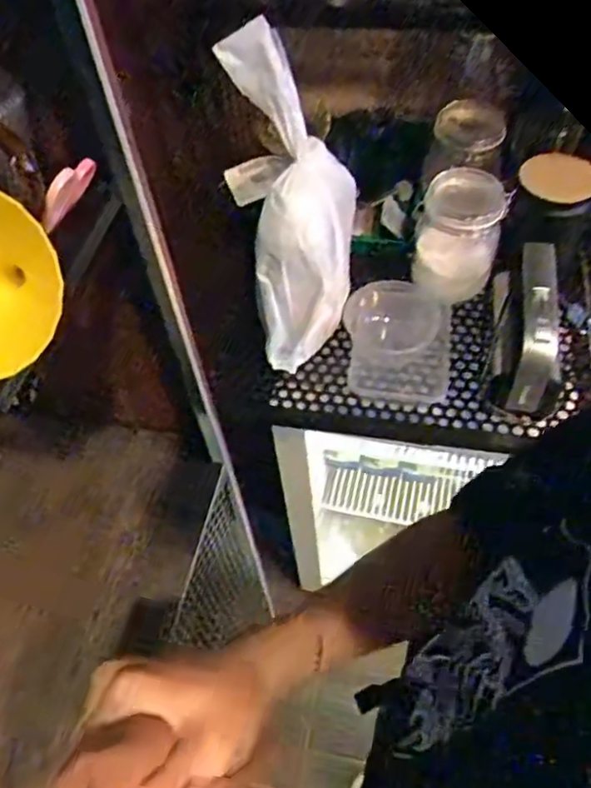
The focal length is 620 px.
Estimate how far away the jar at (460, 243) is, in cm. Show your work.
Edge pixels: (476, 168), (443, 303)
Actual size ≈ 18.3 cm
Apparent size = sqrt((476 - 443)^2 + (303 - 168)^2) = 139 px
Depth = focal length * actual size / apparent size = 620 * 18.3 / 139 = 81.6 cm
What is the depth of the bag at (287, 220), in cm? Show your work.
Edge pixels: (251, 20), (328, 339)
Actual size ≈ 38.5 cm
Apparent size = sqrt((328 - 251)^2 + (339 - 20)^2) = 328 px
Depth = focal length * actual size / apparent size = 620 * 38.5 / 328 = 72.8 cm
